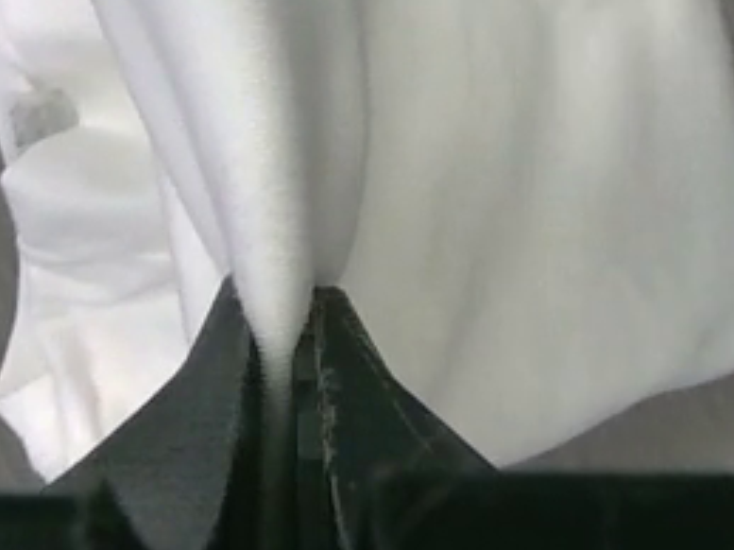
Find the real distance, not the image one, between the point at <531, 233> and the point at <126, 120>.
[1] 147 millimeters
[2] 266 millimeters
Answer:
1
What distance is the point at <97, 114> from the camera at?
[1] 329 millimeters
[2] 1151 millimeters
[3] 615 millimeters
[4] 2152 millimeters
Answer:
1
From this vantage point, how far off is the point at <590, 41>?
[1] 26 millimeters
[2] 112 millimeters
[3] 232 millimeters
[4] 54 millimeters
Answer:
3
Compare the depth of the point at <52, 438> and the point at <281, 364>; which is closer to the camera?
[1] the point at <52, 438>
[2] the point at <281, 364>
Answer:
2
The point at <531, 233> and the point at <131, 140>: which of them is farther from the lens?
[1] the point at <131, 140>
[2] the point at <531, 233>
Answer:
1
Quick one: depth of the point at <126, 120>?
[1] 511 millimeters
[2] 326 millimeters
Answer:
2
